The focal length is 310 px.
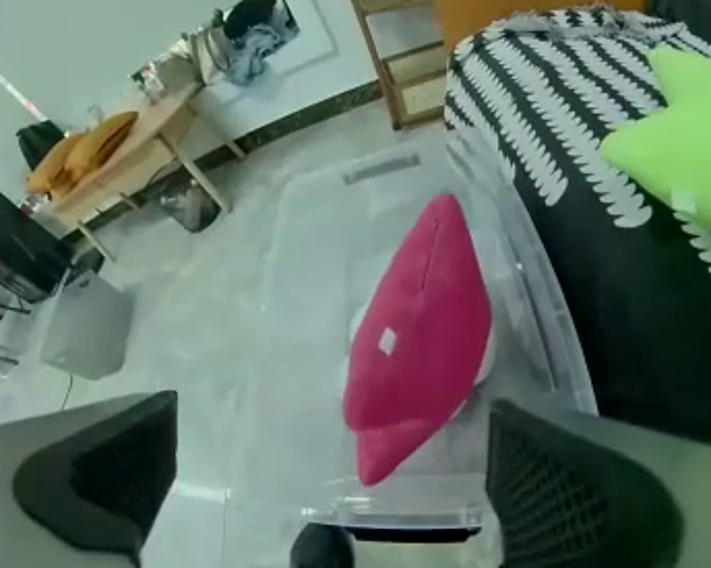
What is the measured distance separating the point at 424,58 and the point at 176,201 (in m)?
1.21

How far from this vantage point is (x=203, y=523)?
629 millimetres

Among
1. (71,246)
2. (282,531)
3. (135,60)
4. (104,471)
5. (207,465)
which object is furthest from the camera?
(71,246)

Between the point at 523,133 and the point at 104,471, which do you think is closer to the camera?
the point at 104,471

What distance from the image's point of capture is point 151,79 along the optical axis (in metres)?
1.19

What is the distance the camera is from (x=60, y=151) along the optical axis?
95.5cm

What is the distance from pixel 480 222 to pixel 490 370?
0.34m

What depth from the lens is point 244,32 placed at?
3.311 ft

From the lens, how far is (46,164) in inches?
36.16

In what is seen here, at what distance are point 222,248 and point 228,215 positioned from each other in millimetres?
190

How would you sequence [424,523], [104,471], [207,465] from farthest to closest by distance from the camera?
[207,465] → [424,523] → [104,471]

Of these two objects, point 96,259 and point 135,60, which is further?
point 96,259

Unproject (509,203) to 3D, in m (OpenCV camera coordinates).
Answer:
(0.246, -0.124, 0.465)

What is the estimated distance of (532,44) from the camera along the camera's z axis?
17.92 inches

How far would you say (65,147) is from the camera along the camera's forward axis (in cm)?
96.8

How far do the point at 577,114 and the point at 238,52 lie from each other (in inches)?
51.35

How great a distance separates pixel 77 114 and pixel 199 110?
927 millimetres

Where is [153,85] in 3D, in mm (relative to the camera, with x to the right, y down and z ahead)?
(-1015, -999, 1211)

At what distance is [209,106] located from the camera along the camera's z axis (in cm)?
124.6

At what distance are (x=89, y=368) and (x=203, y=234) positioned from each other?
71.4cm

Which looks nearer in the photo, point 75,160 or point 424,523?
point 424,523

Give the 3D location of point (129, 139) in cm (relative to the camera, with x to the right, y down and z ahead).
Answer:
(-92.1, -58.0, 100.4)

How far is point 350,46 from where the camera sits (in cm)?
108.8
